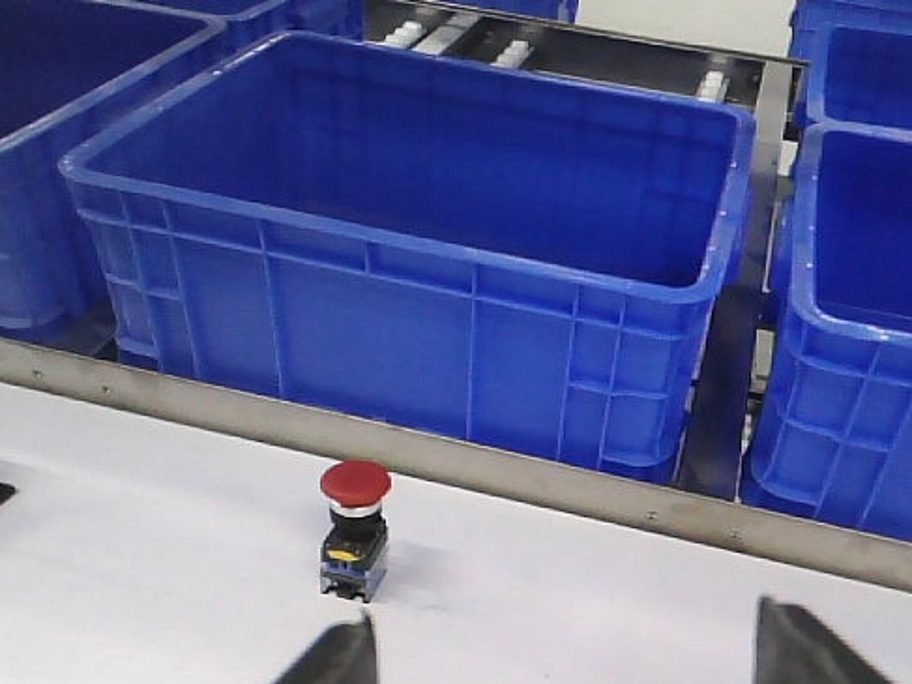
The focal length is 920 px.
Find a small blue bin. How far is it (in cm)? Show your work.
Pixel: (472, 252)
Endpoints: (63, 167), (712, 297)
Size in pixels = sqrt((712 - 63)^2 + (297 - 167)^2) = 662 px
Physical size: about 41.1 cm
Depth = focal length * physical size / size in pixels = 920 * 41.1 / 662 = 57.1 cm
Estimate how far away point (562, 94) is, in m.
0.777
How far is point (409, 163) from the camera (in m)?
0.847
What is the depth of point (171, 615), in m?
0.513
